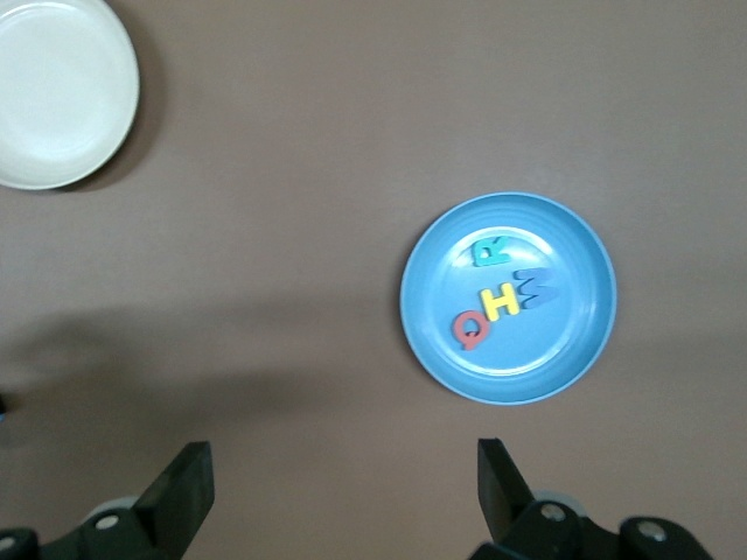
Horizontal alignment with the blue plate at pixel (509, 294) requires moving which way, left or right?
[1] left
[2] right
2
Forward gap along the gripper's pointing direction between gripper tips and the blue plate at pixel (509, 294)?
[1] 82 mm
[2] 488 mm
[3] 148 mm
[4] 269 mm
4
